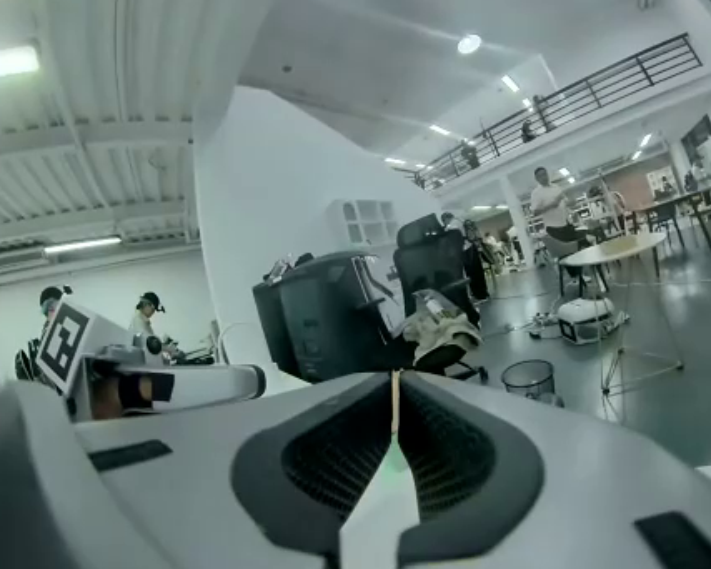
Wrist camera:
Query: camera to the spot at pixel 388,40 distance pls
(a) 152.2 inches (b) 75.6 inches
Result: (a)
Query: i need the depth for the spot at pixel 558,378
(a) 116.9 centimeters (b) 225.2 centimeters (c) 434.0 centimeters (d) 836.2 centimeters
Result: (a)
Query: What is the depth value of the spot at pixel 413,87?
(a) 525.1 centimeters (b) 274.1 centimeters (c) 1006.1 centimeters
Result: (a)
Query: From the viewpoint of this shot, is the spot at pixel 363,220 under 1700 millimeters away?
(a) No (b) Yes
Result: (a)
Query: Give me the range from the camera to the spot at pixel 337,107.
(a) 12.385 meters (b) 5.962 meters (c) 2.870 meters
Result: (b)
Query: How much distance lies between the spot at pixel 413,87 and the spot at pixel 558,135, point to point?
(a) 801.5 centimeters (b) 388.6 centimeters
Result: (b)
